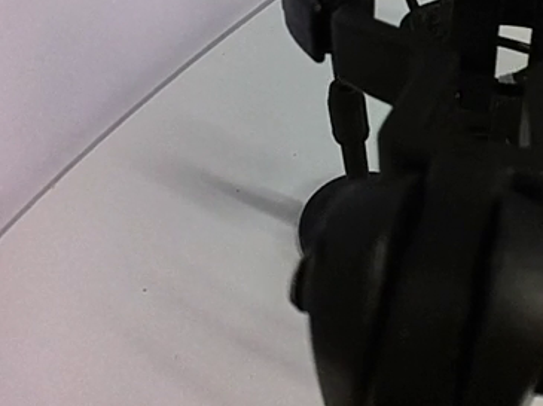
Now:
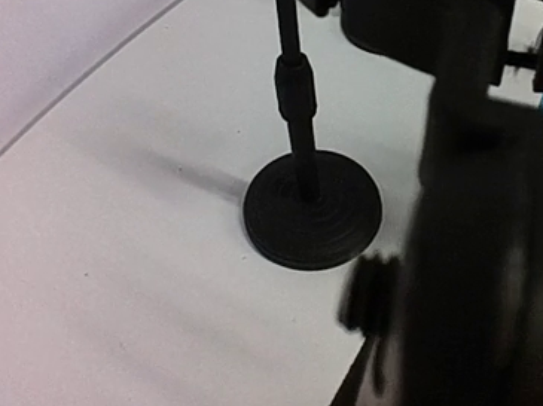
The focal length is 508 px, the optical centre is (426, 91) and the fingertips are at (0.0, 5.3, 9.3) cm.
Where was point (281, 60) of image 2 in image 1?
[335, 85]
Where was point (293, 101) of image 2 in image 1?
[346, 125]
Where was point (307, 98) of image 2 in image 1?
[359, 122]
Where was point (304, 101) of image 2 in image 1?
[357, 125]
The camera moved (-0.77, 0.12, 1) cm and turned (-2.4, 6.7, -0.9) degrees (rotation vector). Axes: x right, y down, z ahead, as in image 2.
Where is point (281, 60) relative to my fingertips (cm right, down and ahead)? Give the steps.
Match in image 1: (335, 85)
Lens distortion: too large to triangulate
Depth ~ 29.4 cm
Right of the camera ~ -8.6 cm
Down from the camera ~ -1.8 cm
Offset = (right, down, depth) - fingertips = (-8.6, -1.8, 29.4) - (0.0, 5.3, 9.3) = (-8.6, -7.1, 20.1) cm
Between the fingers? no
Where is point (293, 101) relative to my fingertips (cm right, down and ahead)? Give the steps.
Match in image 1: (346, 125)
Lens distortion: too large to triangulate
Depth ~ 30.3 cm
Right of the camera ~ -8.1 cm
Down from the camera ~ 0.7 cm
Offset = (right, down, depth) - fingertips = (-8.1, 0.7, 30.3) - (0.0, 5.3, 9.3) = (-8.1, -4.6, 21.0) cm
Between the fingers? no
